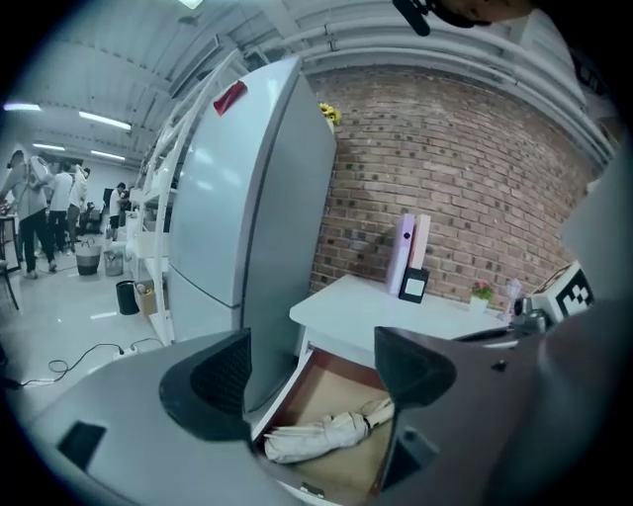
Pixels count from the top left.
Q1. When you look at this picture and think about how far things are from the camera, which would you say is nearer, the surface at <308, 370> or the surface at <276, 347>?
A1. surface at <308, 370>

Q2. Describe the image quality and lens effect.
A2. Wide fisheye distortion with dark corners and slight softness.

Q3. Depth reading at the open wooden drawer at <334, 384> (inches)?
A3. 13.5

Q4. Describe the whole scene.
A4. A gripper is in front of a white table whose open drawer holds a folded, pale umbrella-like item. A tall refrigerator stands to the left of the table, with a brick wall behind them. Several people are standing in a bright, open room in the background at left.

Q5. How far does the surface at <371, 118> lie from the point of view of this shot (inches)?
A5. 29.8

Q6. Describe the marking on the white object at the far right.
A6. It has a black-and-white square marker pattern on it.

Q7. the depth at the surface at <377, 127> (inches)?
A7. 29.5

